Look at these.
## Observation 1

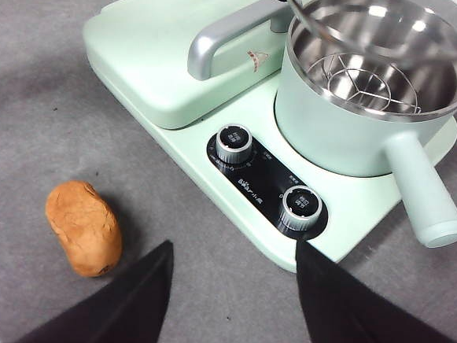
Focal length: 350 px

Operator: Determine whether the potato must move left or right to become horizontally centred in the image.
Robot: right
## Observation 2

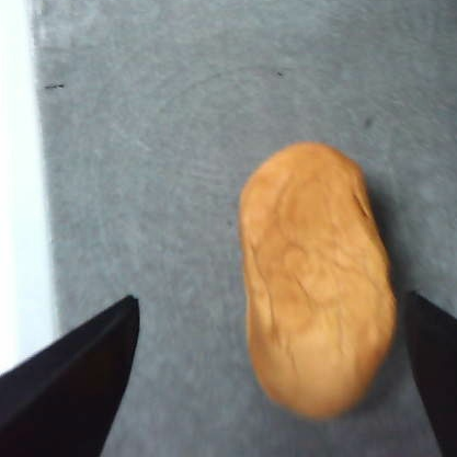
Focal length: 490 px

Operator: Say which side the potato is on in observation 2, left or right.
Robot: right
